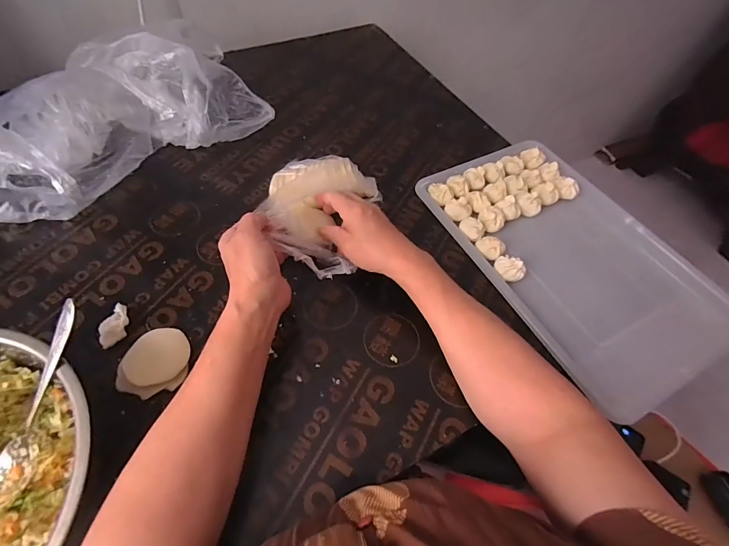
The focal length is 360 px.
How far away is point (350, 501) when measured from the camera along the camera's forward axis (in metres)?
0.289

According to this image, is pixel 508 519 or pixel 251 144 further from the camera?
pixel 251 144

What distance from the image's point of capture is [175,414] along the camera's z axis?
27.1cm

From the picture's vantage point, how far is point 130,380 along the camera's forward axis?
13.48 inches

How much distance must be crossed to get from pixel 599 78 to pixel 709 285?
4.927 feet

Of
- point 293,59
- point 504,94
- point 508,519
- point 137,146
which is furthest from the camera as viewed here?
point 504,94

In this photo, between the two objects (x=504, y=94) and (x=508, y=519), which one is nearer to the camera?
(x=508, y=519)

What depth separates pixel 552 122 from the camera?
1775 millimetres

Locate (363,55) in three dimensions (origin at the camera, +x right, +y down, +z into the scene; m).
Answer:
(-0.001, -0.437, 0.716)

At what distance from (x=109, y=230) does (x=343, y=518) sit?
1.419 ft

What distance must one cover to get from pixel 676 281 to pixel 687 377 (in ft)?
0.441

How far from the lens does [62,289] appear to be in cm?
40.5

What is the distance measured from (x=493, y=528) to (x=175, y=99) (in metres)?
0.615

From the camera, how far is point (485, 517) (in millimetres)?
236

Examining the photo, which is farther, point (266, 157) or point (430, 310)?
point (266, 157)

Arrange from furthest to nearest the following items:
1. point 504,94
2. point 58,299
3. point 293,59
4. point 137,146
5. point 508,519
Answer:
point 504,94
point 293,59
point 137,146
point 58,299
point 508,519

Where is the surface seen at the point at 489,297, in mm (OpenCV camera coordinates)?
(150, 30, 428)

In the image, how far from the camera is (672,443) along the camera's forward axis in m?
0.640

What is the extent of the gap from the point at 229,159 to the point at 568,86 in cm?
169.7

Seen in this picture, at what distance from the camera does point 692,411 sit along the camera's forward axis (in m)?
1.127

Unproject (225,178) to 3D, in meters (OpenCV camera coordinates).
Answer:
(-0.201, -0.136, 0.513)

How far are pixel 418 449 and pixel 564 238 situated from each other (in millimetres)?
370

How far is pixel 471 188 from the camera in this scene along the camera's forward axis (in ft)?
1.683
